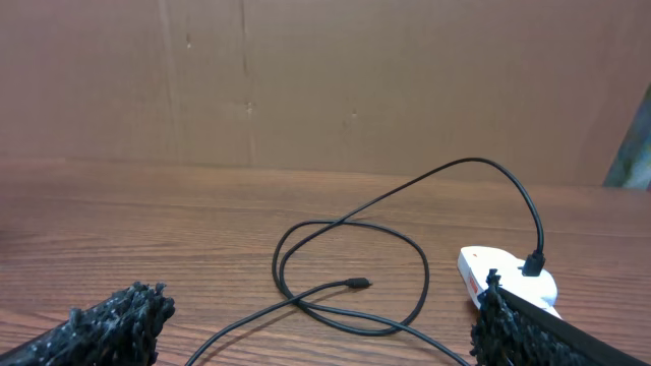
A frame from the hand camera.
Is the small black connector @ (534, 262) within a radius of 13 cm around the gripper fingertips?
no
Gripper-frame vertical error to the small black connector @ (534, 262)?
down by 0.115 m
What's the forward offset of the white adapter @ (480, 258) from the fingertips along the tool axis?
0.222 m
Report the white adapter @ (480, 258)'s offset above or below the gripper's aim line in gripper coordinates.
down by 0.155 m
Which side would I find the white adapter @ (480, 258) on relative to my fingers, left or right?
right
